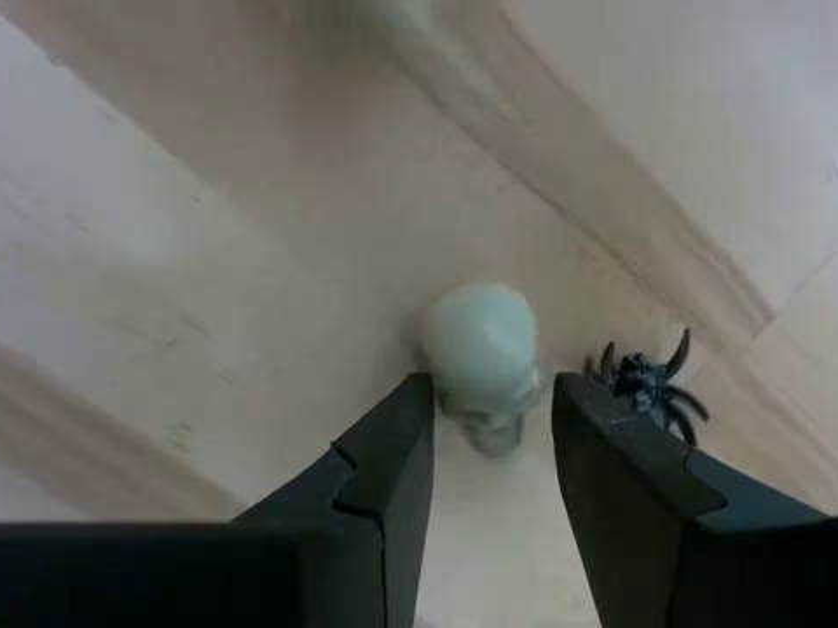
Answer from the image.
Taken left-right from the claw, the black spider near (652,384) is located 1.2 inches to the right.
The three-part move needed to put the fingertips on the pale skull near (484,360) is 0.2 inches to the left, 0.4 inches up and 0.0 inches forward.
